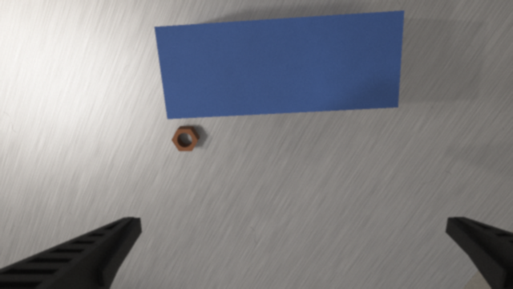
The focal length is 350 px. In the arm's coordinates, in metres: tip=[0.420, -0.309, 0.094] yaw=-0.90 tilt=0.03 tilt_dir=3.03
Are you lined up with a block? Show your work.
Block: pixel (281, 65)
Going straight down, the gripper lands at: (280, 122)
Offset right in the picture ≈ -0.002 m
Offset up in the picture ≈ 0.045 m
Picture right, in the arm's axes = (cos(yaw), sin(yaw)) = (cos(-0.90), sin(-0.90)) = (0.622, -0.783)
Picture up, in the arm's axes = (-sin(yaw), cos(yaw)) = (0.783, 0.622)
Move = offset right * picture right + offset up * picture up = -0.002 * (0.622, -0.783) + 0.045 * (0.783, 0.622) = (0.034, 0.030) m
Target = tip + move = (0.420, -0.309) + (0.034, 0.030) = (0.454, -0.279) m
Distance to move = sqrt(0.034^2 + 0.030^2) = 0.045 m
Lined up (within 0.02 m)? 0.045 >= 0.02, so no
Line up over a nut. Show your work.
Nut: pixel (180, 143)
Going straight down, the gripper lands at: (280, 122)
Offset right in the picture ≈ -0.070 m
Offset up in the picture ≈ -0.014 m
Picture right, in the arm's axes = (cos(yaw), sin(yaw)) = (cos(-0.90), sin(-0.90)) = (0.622, -0.783)
Picture up, in the arm's axes = (-sin(yaw), cos(yaw)) = (0.783, 0.622)
Move = offset right * picture right + offset up * picture up = -0.070 * (0.622, -0.783) + (-0.014) * (0.783, 0.622) = (-0.055, 0.046) m
Target = tip + move = (0.420, -0.309) + (-0.055, 0.046) = (0.365, -0.263) m
Distance to move = sqrt((-0.055)^2 + 0.046^2) = 0.072 m
Lined up before the move (within 0.02 m)? 0.072 >= 0.02, so no
